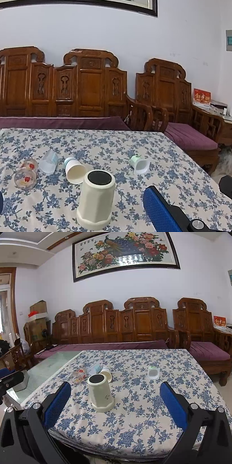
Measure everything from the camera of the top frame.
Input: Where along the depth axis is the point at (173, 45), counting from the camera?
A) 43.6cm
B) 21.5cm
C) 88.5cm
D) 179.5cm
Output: D)
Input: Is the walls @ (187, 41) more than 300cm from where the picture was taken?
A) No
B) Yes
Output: A)
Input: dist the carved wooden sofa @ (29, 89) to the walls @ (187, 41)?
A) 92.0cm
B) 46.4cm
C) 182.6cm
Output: C)
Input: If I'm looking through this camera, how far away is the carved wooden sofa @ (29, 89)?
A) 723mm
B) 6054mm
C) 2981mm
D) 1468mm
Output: D)
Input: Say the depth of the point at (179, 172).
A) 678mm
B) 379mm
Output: A)
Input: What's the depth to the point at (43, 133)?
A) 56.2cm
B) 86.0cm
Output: B)
